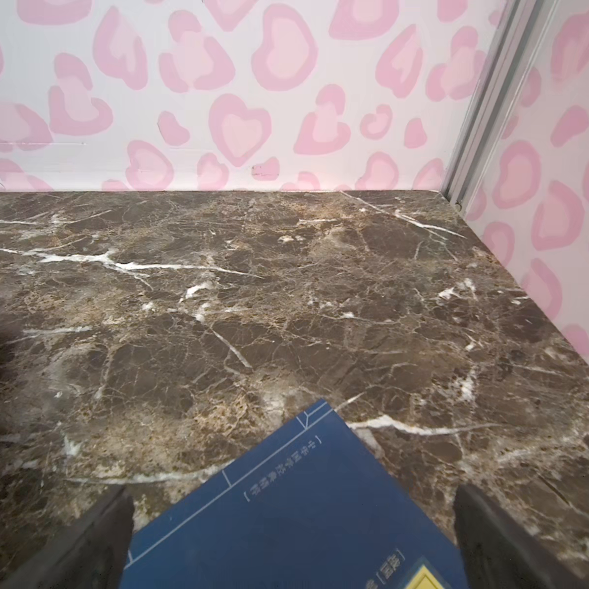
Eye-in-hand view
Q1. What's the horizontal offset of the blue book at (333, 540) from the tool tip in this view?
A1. right 2.1 centimetres

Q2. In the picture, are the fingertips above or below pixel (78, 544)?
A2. above

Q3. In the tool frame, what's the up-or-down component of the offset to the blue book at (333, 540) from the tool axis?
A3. down 7.9 centimetres

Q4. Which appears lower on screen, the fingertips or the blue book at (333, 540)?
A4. the blue book at (333, 540)

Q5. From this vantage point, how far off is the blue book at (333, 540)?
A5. 15.6 centimetres

